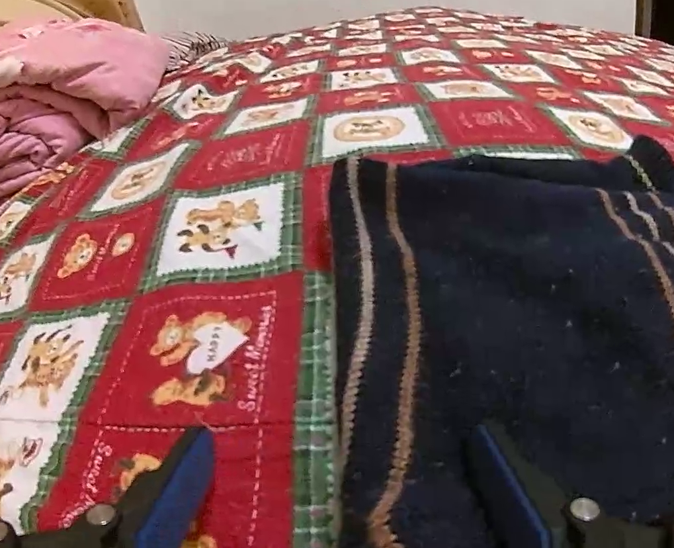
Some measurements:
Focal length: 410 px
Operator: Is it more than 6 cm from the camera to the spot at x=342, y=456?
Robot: yes
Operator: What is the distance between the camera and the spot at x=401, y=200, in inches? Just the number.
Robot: 7.1
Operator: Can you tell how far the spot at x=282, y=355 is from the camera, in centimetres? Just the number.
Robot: 14.9
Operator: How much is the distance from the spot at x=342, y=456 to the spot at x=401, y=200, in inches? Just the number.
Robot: 4.6
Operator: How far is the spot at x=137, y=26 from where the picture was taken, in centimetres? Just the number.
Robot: 113.7
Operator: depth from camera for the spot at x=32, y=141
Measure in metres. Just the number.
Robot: 0.389
